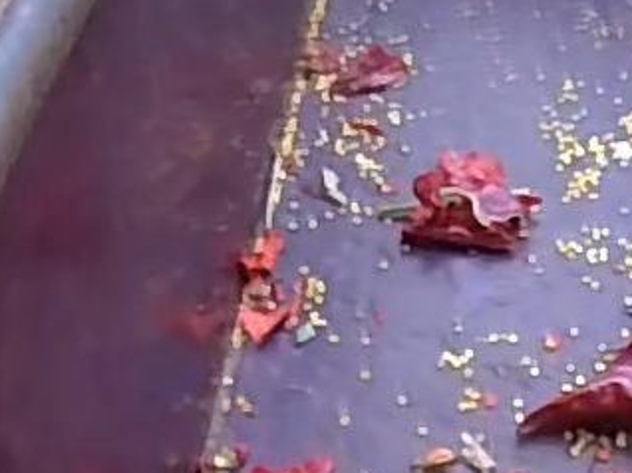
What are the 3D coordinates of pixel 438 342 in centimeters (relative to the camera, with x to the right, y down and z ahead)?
(5.2, 4.5, 48.4)

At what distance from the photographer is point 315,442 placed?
456mm

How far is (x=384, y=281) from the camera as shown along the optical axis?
51.9 cm

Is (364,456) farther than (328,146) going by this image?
No

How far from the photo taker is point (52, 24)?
0.283 meters

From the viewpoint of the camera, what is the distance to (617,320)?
0.476 meters

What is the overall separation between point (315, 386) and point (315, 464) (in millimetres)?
43

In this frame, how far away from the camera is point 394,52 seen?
2.075 ft

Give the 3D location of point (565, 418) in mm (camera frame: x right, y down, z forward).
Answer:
(97, 71, 434)

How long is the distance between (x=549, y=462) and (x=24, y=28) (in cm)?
25.8

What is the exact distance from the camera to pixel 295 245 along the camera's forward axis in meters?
0.539

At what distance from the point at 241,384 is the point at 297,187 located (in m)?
0.120

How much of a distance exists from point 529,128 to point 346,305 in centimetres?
14.8

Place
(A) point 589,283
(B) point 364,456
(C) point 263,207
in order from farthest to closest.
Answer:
(C) point 263,207, (A) point 589,283, (B) point 364,456

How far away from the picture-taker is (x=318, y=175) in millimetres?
571

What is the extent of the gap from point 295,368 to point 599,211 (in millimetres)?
163

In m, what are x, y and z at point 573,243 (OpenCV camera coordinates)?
(0.118, 0.003, 0.515)

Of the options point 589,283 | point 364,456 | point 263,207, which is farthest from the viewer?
point 263,207

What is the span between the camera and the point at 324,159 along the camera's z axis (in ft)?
1.902

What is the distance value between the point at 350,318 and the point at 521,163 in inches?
5.02

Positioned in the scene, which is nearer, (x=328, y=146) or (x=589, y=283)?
(x=589, y=283)

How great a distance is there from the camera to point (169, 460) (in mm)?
453
